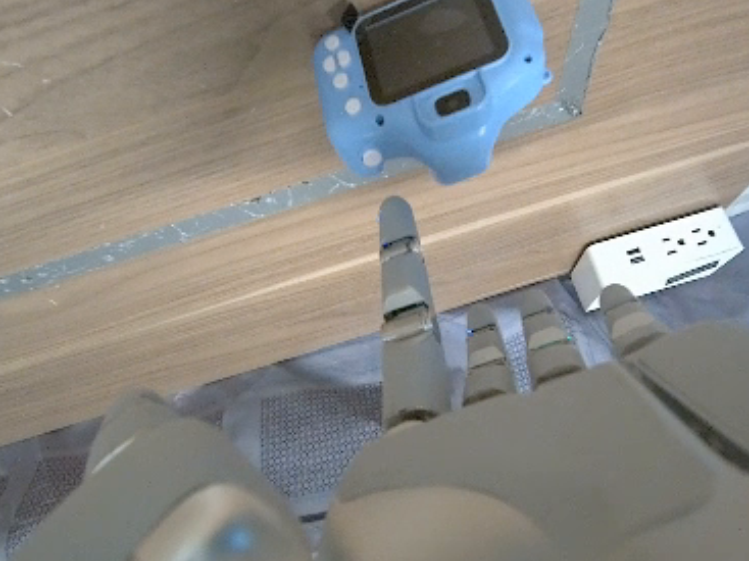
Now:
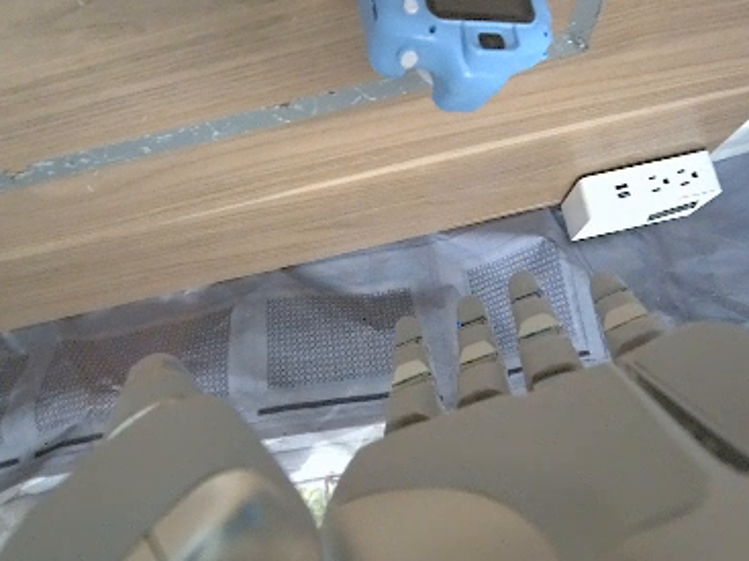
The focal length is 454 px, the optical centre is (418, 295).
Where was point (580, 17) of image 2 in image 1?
[570, 82]
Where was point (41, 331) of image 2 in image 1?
[24, 449]
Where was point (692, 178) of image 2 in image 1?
[710, 237]
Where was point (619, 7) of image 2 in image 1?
[611, 68]
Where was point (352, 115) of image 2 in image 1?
[331, 203]
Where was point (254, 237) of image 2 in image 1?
[242, 335]
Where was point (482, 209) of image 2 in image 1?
[486, 285]
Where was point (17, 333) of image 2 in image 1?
out of view
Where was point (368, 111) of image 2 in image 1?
[348, 198]
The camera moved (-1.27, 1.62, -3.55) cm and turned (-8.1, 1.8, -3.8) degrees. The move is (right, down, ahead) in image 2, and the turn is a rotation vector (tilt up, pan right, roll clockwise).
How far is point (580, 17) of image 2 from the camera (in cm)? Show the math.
Match in image 1: (570, 82)
Lens distortion: small, but non-square pixels can throw off triangulation
Depth by eye ≈ 25.8 cm
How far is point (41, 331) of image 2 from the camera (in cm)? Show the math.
Match in image 1: (24, 449)
Lens distortion: small, but non-square pixels can throw off triangulation
Depth by eye ≈ 54.3 cm
